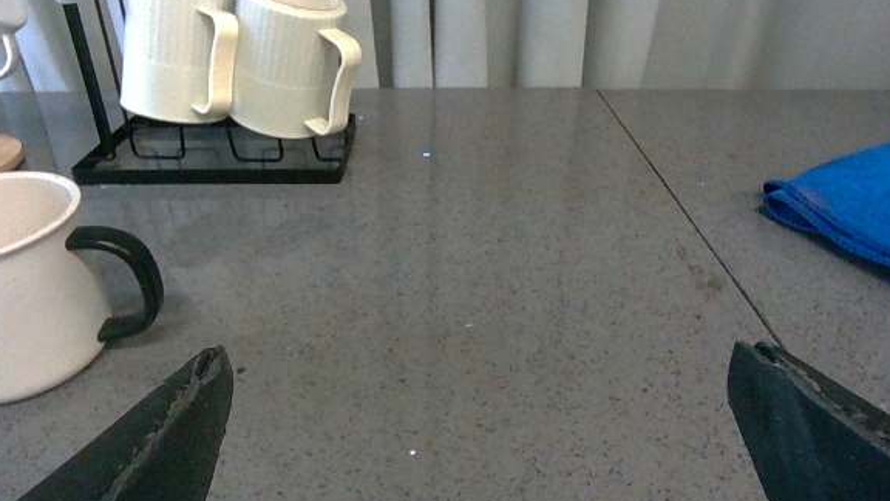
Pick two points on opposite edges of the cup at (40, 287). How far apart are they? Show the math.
Actual size: about 11.5 cm
Edges: (40, 172), (40, 391)
Apparent size = 391 - 172 = 219 px
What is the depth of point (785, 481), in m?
0.09
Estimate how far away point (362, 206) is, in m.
0.48
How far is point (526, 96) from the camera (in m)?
0.70
